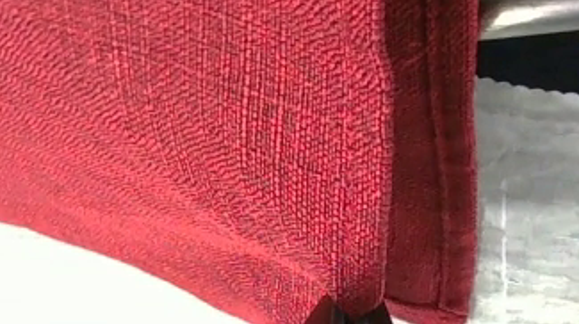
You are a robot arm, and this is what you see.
**How much does the wrist need to advance for the fingertips to be even with the red cloth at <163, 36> in millimeters?**
37 millimeters.

**Is my end effector aligned on the red cloth inside 30 millimeters? Yes or no?**
No.

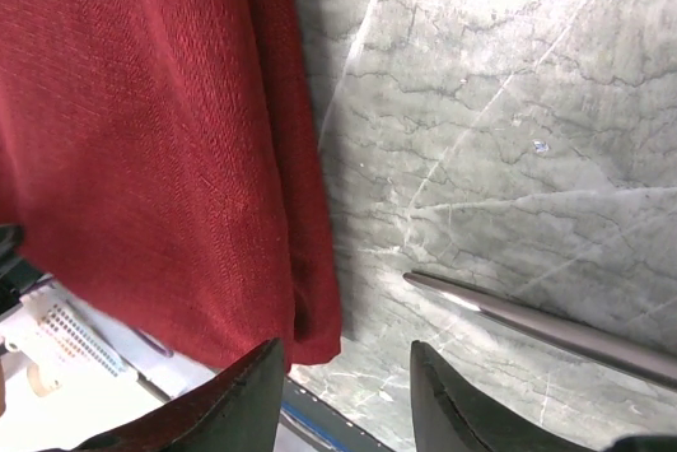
**How much does the wrist need to advance for the fingertips to be even with the red cloth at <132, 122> in millimeters?**
83 millimeters.

**Is my end effector aligned on the red cloth inside 34 millimeters? Yes or no?**
No.

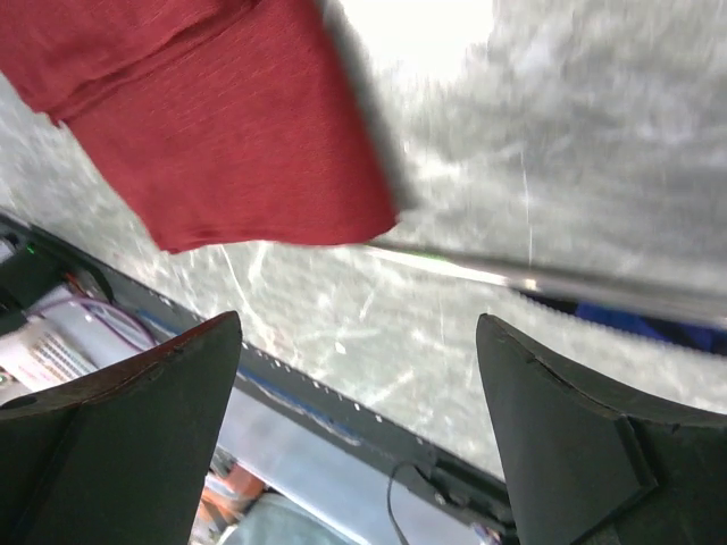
**How much does the wrist need to advance for the fingertips to be even with the red cloth at <231, 139> in millimeters?**
104 millimeters.

**Is my end effector aligned on the red cloth at <231, 139> inside 30 millimeters? Yes or no?**
No.

